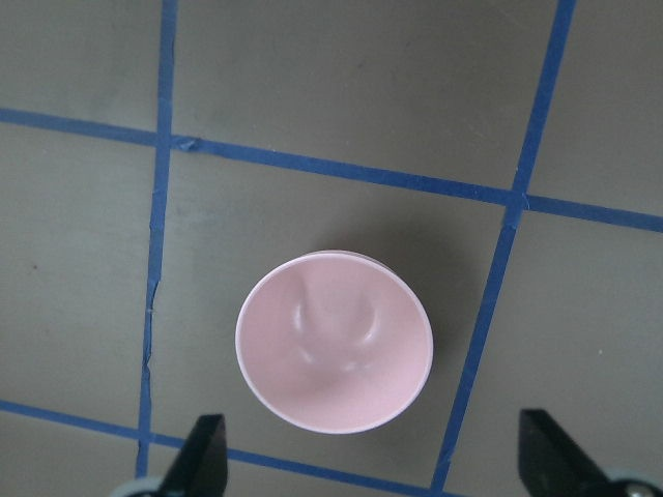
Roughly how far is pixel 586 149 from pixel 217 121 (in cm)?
23.3

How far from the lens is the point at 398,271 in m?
0.330

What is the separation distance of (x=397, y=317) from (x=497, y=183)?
0.107 m

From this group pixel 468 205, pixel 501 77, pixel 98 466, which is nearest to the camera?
pixel 501 77

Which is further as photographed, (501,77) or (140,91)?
(140,91)

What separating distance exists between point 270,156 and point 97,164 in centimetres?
12.1

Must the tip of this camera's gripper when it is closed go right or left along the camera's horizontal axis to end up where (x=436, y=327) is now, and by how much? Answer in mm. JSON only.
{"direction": "right", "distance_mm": 61}

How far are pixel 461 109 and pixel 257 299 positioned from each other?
6.75 inches

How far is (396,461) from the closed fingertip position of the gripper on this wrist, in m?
0.239

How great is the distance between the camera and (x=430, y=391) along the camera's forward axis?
0.352 m

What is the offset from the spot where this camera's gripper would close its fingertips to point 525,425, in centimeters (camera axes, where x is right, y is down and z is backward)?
(4.4, -0.6, 1.9)

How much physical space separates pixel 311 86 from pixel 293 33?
32mm

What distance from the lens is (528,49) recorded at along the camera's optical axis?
0.283m

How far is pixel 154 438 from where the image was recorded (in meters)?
0.389

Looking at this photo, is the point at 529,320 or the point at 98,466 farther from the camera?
the point at 98,466

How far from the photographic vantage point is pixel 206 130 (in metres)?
0.315

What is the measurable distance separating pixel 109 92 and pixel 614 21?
1.024ft

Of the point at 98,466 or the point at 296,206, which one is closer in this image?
the point at 296,206

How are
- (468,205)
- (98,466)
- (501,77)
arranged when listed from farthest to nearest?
(98,466)
(468,205)
(501,77)

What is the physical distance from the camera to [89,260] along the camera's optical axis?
1.149 ft

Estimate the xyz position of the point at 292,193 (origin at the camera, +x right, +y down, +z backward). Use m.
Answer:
(-0.027, -0.038, -0.321)

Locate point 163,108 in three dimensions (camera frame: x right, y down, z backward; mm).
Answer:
(-111, -93, -314)

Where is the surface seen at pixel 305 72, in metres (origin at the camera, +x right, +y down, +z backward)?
(-0.017, -0.110, -0.299)

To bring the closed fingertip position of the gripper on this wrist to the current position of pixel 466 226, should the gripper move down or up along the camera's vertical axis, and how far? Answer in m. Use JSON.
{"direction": "up", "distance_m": 0.074}

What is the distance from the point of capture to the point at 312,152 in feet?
1.025

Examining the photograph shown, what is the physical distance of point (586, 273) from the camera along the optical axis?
0.316m

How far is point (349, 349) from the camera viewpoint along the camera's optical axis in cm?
34.2
